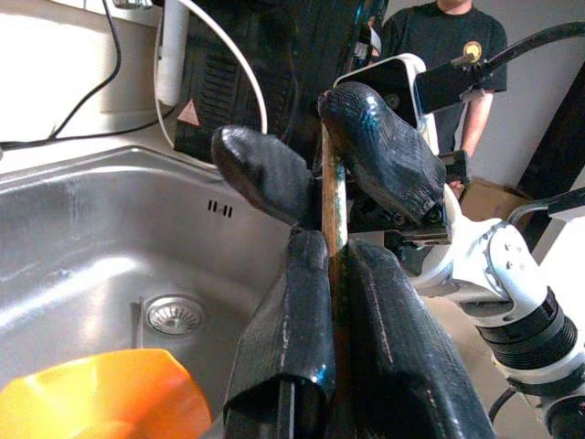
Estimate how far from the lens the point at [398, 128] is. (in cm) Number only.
11.0

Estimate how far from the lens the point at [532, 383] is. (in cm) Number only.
27.0

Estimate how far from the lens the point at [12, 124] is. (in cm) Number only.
51.3

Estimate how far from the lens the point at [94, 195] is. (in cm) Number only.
54.0

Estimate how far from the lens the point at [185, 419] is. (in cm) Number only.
39.3

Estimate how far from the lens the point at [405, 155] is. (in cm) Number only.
11.2

